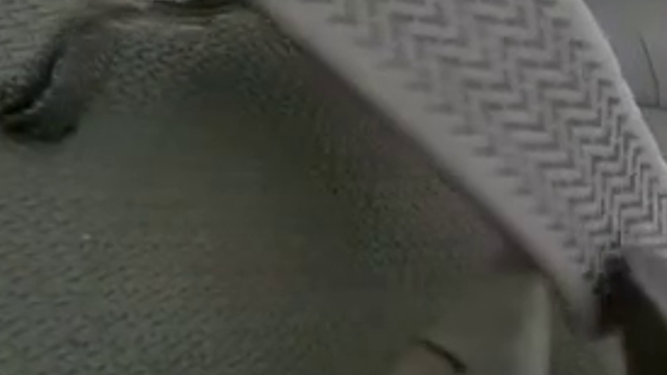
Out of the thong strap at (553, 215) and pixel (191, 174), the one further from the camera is pixel (191, 174).
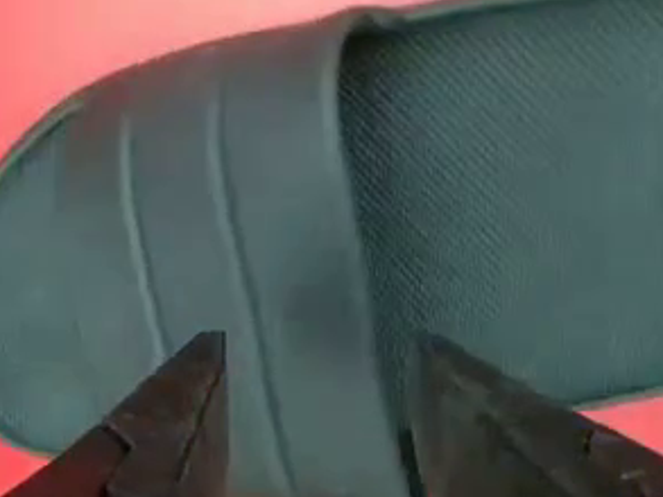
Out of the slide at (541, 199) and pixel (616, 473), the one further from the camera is the slide at (541, 199).
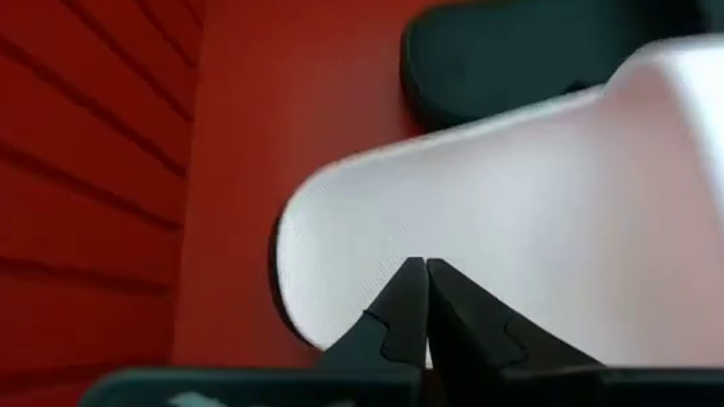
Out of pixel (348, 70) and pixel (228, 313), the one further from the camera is pixel (348, 70).
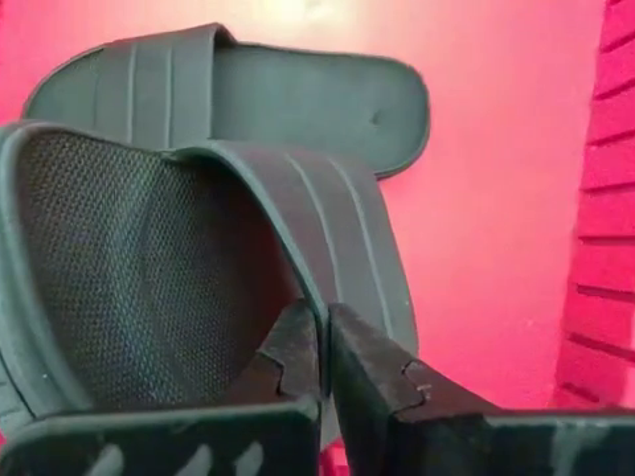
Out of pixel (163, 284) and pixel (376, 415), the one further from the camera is pixel (163, 284).
